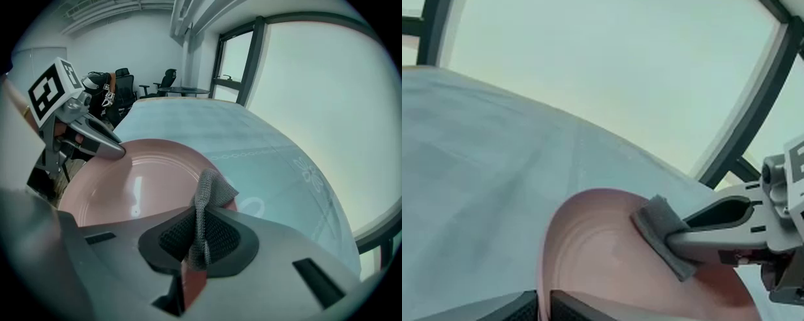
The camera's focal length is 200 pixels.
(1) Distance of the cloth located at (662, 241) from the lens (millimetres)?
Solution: 216 mm
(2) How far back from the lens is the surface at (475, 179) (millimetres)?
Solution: 166 mm
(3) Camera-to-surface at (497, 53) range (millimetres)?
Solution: 849 mm
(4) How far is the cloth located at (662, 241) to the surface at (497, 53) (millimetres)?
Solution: 1057 mm
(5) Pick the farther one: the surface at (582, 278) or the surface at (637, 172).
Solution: The surface at (637, 172)
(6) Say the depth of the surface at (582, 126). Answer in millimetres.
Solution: 612 mm
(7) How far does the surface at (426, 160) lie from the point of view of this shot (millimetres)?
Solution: 147 mm
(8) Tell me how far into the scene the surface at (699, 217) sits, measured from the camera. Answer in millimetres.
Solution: 214 mm
